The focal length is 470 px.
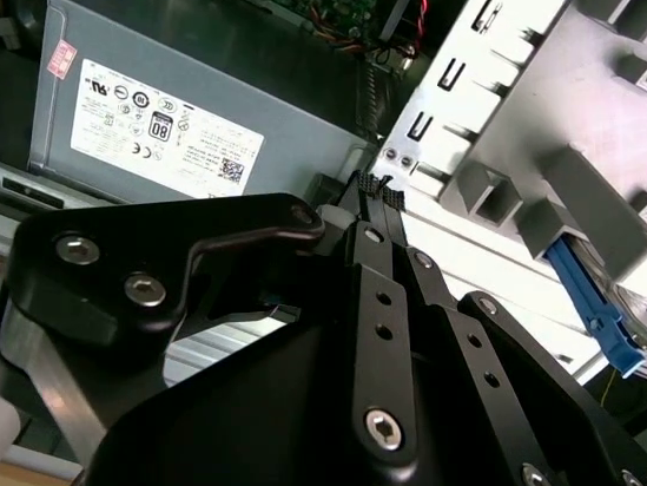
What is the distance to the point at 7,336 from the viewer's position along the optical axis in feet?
0.255

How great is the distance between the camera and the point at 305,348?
0.083 metres

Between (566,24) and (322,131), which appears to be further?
(566,24)

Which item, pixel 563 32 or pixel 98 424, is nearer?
pixel 98 424

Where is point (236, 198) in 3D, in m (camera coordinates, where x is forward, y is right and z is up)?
(0.107, -0.020, 0.010)

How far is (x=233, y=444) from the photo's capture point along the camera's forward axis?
61 mm

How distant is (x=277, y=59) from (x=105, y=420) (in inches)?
8.00

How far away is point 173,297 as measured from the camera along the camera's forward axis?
74 mm

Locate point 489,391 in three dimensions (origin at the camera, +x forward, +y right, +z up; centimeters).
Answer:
(8.0, 2.9, -2.6)

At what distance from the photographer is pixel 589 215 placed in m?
0.292

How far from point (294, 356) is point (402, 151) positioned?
4.82 inches

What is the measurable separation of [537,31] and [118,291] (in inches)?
13.11

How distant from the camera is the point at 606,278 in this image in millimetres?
311

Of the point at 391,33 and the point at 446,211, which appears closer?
the point at 391,33

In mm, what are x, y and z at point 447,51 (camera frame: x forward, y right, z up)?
(161, 44, 68)

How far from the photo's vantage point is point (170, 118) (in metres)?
0.198

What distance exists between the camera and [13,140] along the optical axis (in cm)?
24.2

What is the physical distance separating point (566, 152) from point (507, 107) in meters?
0.060

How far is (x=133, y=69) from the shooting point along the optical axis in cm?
18.8

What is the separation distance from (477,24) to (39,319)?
15.4 centimetres

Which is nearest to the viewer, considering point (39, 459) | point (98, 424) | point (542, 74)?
point (98, 424)

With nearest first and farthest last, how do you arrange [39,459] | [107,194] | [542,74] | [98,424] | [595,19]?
[98,424]
[107,194]
[595,19]
[542,74]
[39,459]

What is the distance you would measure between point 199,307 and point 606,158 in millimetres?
360
